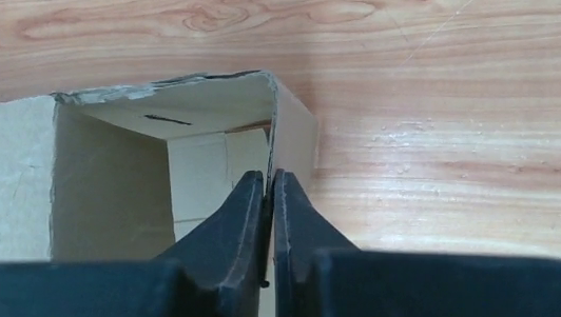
What is the direct line distance between the point at (559,72) and the point at (53,74)? (Unit: centimetres) Tell me briefly.
Answer:
Just about 34.4 centimeters.
The point at (230,54) is how far from the camera? (Unit: centimetres) Tell me briefly.
Answer:
Close to 30.6 centimeters.
Calculate the distance from the point at (502,119) to the point at (518,95). (Unit: centimetres) Tell me briefly.
Answer:
Approximately 1.8 centimeters.
Can you measure the point at (230,54) to the point at (428,144)? (Unit: centimetres) Tell me briefly.
Answer:
About 14.5 centimeters, straight-line.
Estimate the camera's range to the point at (518,95). (Unit: centimetres) Answer in a sentence.
Answer:
That's 28.9 centimeters.
What's the camera depth reading for the point at (504,198)? (Unit: centimetres) Tell me briefly.
Answer:
Somewhere near 29.6 centimeters.
